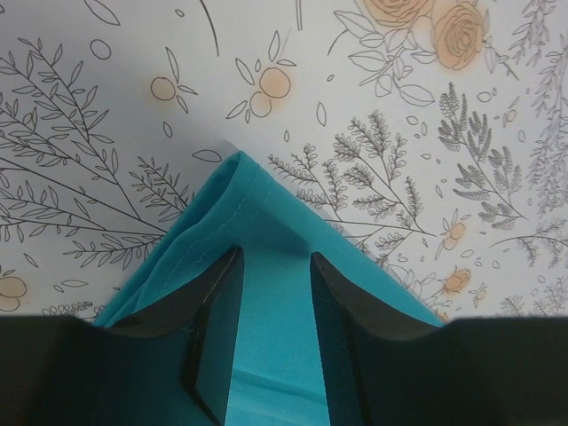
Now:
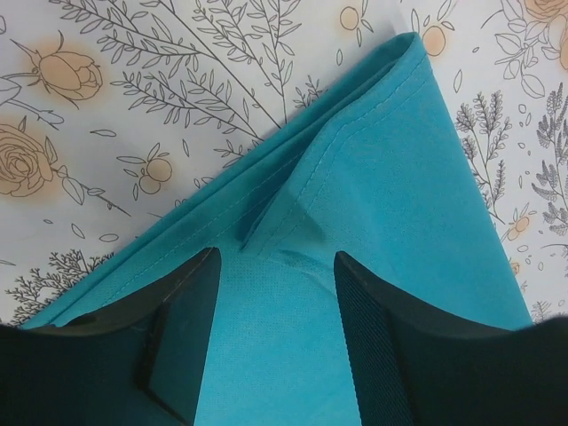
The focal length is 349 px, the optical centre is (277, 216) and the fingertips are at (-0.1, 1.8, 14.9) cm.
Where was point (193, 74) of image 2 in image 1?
[7, 191]
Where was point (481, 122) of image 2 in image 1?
[367, 146]
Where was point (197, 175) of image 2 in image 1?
[55, 281]
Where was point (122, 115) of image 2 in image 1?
out of view
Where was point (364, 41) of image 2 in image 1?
[190, 107]
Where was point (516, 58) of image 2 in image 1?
[384, 72]
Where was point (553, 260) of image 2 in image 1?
[508, 255]
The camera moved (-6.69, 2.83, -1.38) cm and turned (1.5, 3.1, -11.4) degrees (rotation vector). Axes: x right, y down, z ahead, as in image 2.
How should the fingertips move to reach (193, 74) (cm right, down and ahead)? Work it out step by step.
Same point in image 1: (7, 191)
Lens distortion: small
With the camera's turn undone = (7, 191) rotated by (-1.5, -3.1, 11.4) degrees = (-13, 142)
Shift in x = -13 - 193 = -206 px
Pixels from centre = -13 - 277 = -290 px
Depth = (focal length × move right - pixels from centre × move ahead) / shift = (349 × (-6.69) - (-290) × (-1.38)) / (-206) = (-2334.81 - 400.2) / (-206) = -2735.01 / (-206) = 13.3 cm
Right of the camera = (x - centre x) × depth / focal length = (193 - 277) × 13.3 / 349 = -3.2 cm
Down from the camera = (y - centre y) × depth / focal length = (74 - 216) × 13.3 / 349 = -5.4 cm
Offset = (right, down, depth) - fingertips = (-3.2, -5.4, 13.3) - (-0.1, 1.8, 14.9) = (-3.1, -7.2, -1.6) cm
Between the fingers? no
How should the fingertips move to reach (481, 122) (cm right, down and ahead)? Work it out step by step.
Same point in image 1: (367, 146)
Lens distortion: small
With the camera's turn undone = (367, 146) rotated by (-1.5, -3.1, 11.4) degrees = (358, 173)
Shift in x = 358 - 481 = -123 px
Pixels from centre = 358 - 277 = 81 px
Depth = (focal length × move right - pixels from centre × move ahead) / shift = (349 × (-6.69) - 81 × (-1.38)) / (-123) = (-2334.81 - (-111.78)) / (-123) = -2223.03 / (-123) = 18.1 cm
Right of the camera ≈ 10.8 cm
Down from the camera ≈ -4.9 cm
Offset = (right, down, depth) - fingertips = (10.8, -4.9, 18.1) - (-0.1, 1.8, 14.9) = (10.9, -6.7, 3.2) cm
Between the fingers? no
